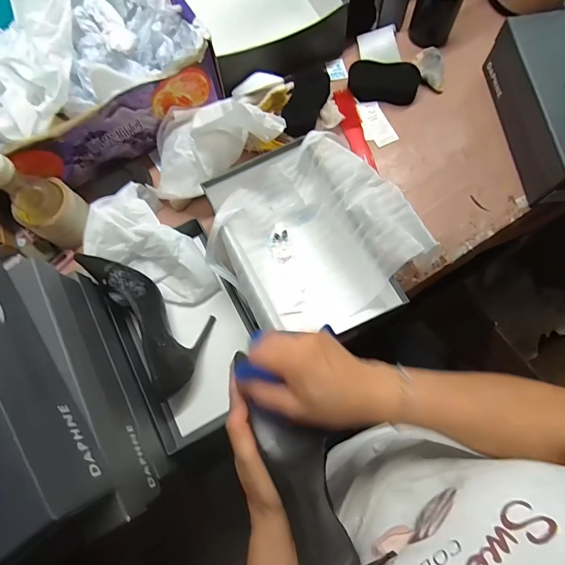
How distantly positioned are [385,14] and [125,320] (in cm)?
72.5

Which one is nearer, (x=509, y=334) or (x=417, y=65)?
(x=417, y=65)

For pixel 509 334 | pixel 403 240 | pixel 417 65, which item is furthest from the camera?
pixel 509 334

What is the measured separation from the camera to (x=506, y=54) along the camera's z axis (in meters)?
0.601

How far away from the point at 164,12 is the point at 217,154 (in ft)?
0.734

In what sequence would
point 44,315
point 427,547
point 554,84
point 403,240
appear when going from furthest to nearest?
point 554,84 > point 403,240 > point 44,315 > point 427,547

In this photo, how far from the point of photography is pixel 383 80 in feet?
2.148

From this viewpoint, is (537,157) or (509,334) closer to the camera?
(537,157)

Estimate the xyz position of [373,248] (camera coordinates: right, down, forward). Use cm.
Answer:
(12.5, -4.7, 49.7)

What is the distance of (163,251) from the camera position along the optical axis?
0.542m

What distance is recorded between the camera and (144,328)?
0.501 meters

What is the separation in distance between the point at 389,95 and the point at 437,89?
0.088 m

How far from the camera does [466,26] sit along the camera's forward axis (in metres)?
0.754

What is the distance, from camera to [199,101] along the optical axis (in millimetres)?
615

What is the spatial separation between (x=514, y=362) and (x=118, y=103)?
929 millimetres

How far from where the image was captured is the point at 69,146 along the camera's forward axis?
56.5 cm

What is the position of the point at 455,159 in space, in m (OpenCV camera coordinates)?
(0.302, -0.215, 0.632)

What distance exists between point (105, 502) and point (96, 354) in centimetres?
16.9

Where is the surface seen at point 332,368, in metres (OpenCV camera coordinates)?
(0.044, 0.075, 0.315)

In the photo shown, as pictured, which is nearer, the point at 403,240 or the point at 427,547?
the point at 427,547

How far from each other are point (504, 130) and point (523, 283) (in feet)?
2.157

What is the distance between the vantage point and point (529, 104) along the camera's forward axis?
0.565 meters

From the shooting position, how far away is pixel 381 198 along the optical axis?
1.643ft
